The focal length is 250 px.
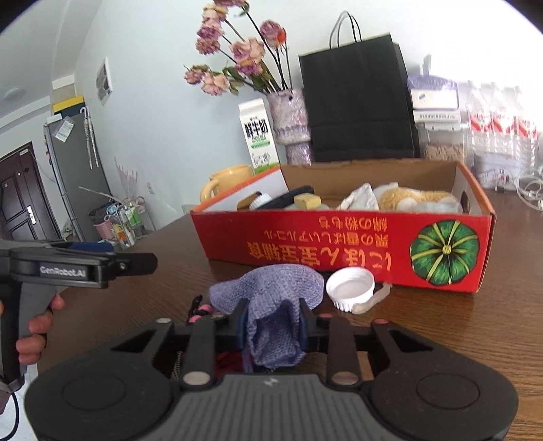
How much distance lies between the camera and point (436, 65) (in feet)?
1.03

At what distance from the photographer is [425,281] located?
185mm

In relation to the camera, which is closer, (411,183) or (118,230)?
(411,183)

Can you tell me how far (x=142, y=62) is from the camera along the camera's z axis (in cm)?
102.1

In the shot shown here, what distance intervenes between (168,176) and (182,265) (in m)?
1.20

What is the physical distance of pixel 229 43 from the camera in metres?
0.67

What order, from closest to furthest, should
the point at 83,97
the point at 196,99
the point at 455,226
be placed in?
the point at 455,226, the point at 196,99, the point at 83,97

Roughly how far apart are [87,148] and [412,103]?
9.678 ft

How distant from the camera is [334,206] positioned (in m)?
0.41

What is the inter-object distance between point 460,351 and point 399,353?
0.12 m

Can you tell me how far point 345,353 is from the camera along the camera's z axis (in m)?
0.07

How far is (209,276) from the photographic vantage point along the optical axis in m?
0.30

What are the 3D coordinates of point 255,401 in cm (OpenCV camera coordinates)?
(-0.4, 3.5, 4.8)

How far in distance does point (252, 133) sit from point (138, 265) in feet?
1.80

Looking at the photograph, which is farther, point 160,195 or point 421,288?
point 160,195

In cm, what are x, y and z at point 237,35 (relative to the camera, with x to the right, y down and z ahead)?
(-11.9, -71.6, 63.6)

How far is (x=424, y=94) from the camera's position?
35.7 cm

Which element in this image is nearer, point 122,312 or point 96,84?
point 122,312

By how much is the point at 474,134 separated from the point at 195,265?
609mm

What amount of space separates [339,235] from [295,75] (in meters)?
0.63

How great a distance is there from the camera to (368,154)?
0.53 meters

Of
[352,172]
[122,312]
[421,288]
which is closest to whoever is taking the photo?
[421,288]

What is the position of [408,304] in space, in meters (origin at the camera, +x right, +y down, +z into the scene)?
(0.114, 0.050, 0.185)
